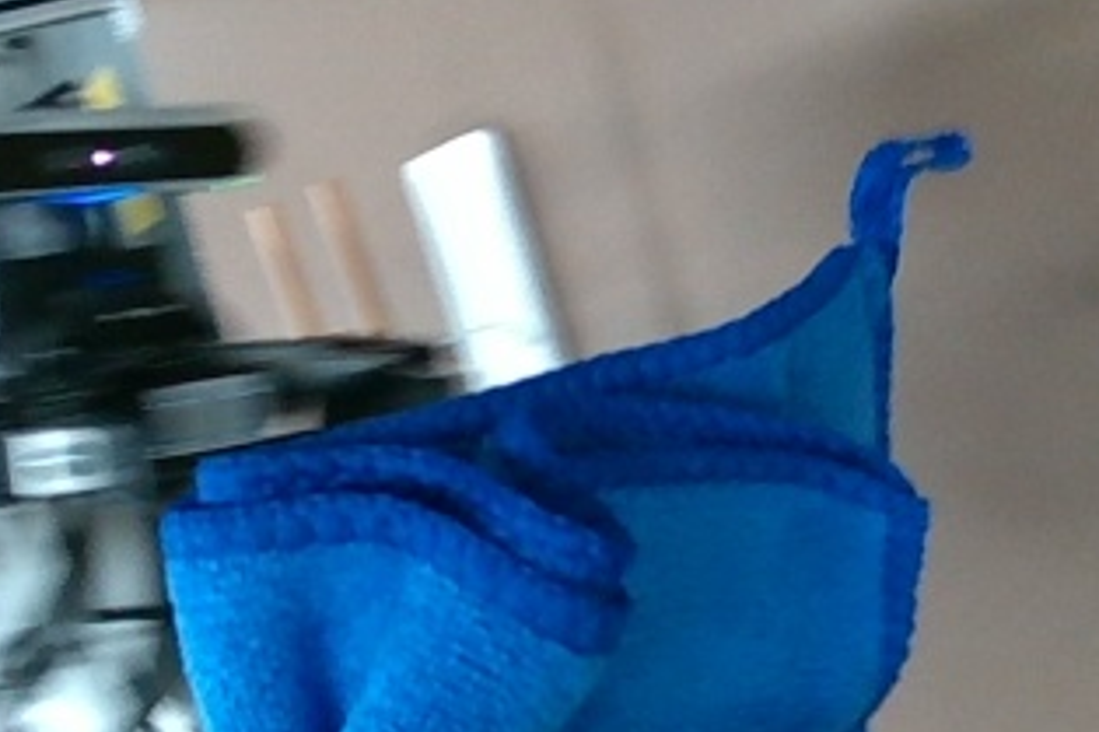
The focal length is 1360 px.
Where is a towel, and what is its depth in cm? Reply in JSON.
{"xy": [547, 649], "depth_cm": 13.2}
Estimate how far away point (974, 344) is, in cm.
57.2
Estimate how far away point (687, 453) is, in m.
0.149
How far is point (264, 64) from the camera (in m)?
1.113
